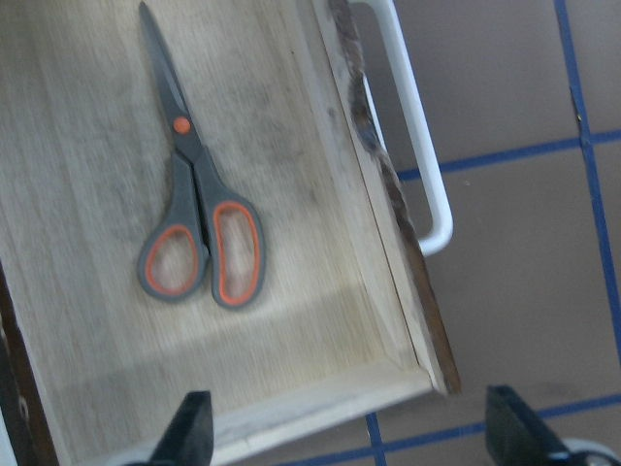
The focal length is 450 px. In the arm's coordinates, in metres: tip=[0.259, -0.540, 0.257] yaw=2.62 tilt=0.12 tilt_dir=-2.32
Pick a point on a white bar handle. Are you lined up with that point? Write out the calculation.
White bar handle: pixel (441, 233)
Spot straight below the gripper: (327, 323)
Gap right in the image ~ 0.069 m
Gap up in the image ~ 0.058 m
Image right, in the arm's axes = (cos(yaw), sin(yaw)) = (cos(2.62), sin(2.62)) = (-0.867, 0.498)
Image up, in the arm's axes = (-sin(yaw), cos(yaw)) = (-0.498, -0.867)
Move = gap right * image right + gap up * image up = 0.069 * (-0.867, 0.498) + 0.058 * (-0.498, -0.867) = (-0.089, -0.016) m
Goal = tip + move = (0.259, -0.540) + (-0.089, -0.016) = (0.170, -0.556) m
Distance to move = sqrt((-0.089)**2 + (-0.016)**2) = 0.090 m
Lined up (within 0.02 m)? 0.090 >= 0.02, so no
